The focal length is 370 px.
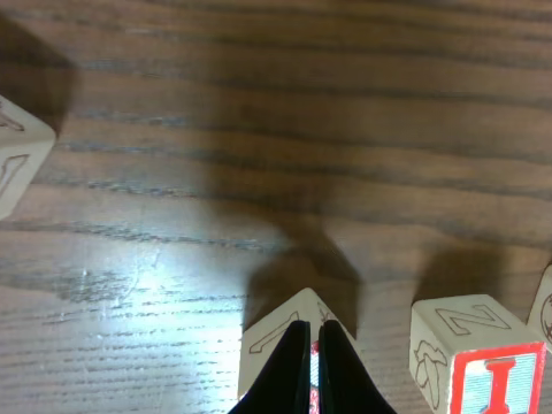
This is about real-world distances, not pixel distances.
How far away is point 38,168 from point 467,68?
131mm

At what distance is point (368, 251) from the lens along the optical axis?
124 millimetres

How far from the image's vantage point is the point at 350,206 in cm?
12.0

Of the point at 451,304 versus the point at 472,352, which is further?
the point at 451,304

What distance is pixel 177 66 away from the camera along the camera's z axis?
10.8cm

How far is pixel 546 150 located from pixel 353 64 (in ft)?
0.241

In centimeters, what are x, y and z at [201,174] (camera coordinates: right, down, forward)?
(-2.2, -1.0, 11.6)

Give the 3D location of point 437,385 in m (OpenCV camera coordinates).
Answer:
(0.049, 0.054, 0.108)

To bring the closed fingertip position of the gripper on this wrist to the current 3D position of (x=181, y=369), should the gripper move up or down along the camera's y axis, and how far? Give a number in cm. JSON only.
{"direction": "down", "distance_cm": 2.2}

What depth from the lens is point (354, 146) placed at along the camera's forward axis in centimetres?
11.6

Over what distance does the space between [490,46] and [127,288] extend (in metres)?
0.138

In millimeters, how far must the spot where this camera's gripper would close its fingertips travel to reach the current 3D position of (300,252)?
34

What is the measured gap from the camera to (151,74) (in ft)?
0.356

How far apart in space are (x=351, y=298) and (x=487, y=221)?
0.055 m

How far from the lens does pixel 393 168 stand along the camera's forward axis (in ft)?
0.387

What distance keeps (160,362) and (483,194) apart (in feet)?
0.409

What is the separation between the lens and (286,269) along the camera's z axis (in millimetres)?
125

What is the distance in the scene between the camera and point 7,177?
0.099 metres

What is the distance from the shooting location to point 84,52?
0.349 ft

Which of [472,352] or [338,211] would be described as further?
[338,211]

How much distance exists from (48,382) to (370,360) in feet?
0.362

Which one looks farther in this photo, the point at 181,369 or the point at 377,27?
the point at 181,369

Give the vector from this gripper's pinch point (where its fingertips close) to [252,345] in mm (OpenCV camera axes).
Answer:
(-16, 10, 25)

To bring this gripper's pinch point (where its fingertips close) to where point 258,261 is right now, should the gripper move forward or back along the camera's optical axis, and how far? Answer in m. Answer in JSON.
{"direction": "forward", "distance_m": 0.029}

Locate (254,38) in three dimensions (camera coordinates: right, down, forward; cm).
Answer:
(-0.6, -4.8, 10.7)
